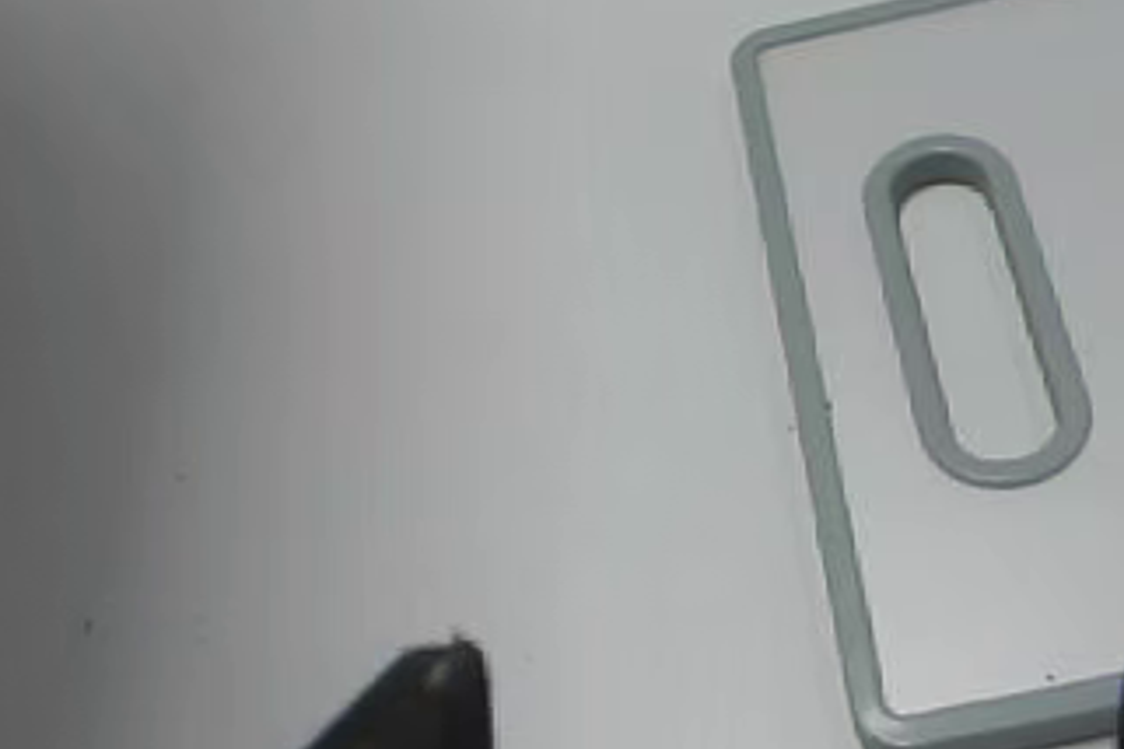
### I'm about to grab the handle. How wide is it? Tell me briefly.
Around 39 mm across.

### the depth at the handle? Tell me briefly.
Roughly 437 mm from the viewpoint.

